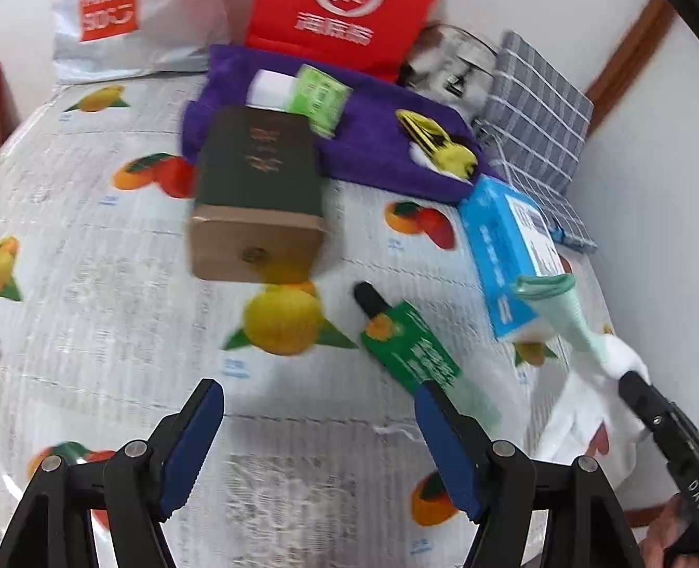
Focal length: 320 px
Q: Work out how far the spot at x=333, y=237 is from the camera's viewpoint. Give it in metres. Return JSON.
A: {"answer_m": 0.25}
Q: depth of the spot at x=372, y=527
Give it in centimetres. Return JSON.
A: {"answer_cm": 15}
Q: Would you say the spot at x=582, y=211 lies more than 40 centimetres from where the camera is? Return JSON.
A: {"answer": true}
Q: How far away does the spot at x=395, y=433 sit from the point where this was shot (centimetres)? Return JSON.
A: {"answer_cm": 19}
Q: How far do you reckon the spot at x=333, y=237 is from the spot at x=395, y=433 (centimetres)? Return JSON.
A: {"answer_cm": 15}
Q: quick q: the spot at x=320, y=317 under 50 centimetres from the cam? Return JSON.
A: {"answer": true}
